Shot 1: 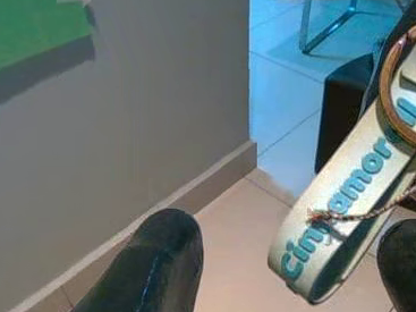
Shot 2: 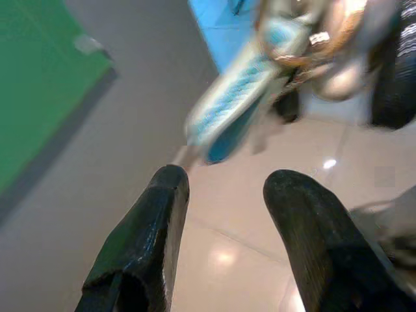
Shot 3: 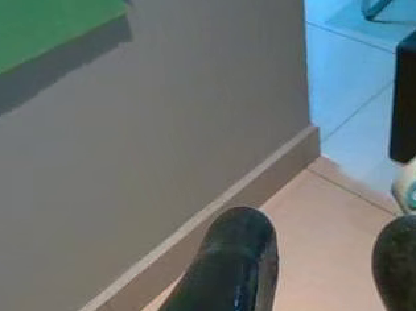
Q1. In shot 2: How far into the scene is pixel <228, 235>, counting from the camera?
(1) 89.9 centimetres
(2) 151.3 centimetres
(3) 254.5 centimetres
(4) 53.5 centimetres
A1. (1) 89.9 centimetres

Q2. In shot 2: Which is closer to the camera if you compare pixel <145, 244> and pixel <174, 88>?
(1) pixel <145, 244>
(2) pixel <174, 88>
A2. (1) pixel <145, 244>

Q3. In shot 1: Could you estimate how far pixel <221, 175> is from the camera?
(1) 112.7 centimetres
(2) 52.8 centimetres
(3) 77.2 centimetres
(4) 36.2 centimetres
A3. (1) 112.7 centimetres

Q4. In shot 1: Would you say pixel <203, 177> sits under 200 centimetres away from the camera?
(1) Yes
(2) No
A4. (1) Yes

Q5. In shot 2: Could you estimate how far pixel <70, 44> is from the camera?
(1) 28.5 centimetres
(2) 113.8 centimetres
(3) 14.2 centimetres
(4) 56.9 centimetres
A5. (4) 56.9 centimetres

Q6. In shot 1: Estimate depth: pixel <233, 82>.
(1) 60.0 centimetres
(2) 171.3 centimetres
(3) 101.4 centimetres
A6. (3) 101.4 centimetres

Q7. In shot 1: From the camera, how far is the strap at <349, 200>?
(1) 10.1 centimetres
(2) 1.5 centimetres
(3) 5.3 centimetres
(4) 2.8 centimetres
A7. (1) 10.1 centimetres

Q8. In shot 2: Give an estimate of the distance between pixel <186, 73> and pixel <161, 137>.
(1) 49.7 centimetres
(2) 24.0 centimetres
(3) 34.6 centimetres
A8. (2) 24.0 centimetres

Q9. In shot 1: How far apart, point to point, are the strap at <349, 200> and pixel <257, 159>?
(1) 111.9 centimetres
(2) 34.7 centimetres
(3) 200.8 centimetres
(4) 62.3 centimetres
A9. (1) 111.9 centimetres

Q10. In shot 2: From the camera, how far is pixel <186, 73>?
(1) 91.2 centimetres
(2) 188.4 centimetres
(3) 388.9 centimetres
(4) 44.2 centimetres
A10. (1) 91.2 centimetres

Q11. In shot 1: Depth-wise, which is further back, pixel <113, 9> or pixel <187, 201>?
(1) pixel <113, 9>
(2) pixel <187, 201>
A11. (2) pixel <187, 201>

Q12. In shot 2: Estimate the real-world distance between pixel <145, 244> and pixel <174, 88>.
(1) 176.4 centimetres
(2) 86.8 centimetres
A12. (2) 86.8 centimetres

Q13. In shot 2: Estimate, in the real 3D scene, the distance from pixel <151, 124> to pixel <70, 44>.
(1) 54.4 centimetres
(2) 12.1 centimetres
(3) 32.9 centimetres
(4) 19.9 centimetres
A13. (3) 32.9 centimetres

